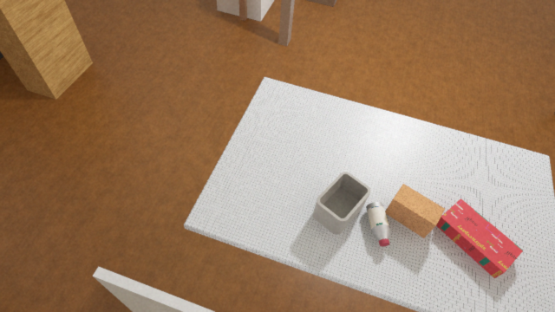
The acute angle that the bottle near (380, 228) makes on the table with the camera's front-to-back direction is 9 deg.
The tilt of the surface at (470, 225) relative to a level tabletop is 0 deg.
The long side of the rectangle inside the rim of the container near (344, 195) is 5.4 inches.
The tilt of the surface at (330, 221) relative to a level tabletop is 90 deg.
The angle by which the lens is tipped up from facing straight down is 36 deg.
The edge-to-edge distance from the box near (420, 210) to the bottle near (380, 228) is 0.4 inches.
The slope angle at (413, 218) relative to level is 90 deg.
